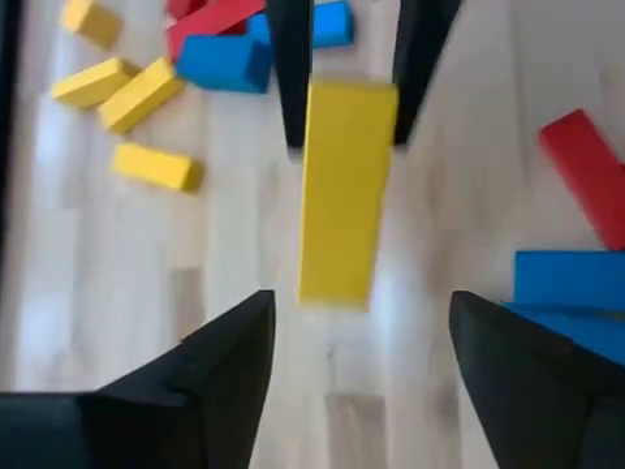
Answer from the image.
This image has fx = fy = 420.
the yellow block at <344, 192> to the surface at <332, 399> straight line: 181 millimetres
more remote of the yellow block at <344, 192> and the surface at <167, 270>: the surface at <167, 270>
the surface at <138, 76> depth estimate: 341 millimetres
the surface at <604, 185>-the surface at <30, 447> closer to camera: the surface at <30, 447>
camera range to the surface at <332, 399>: 266 millimetres
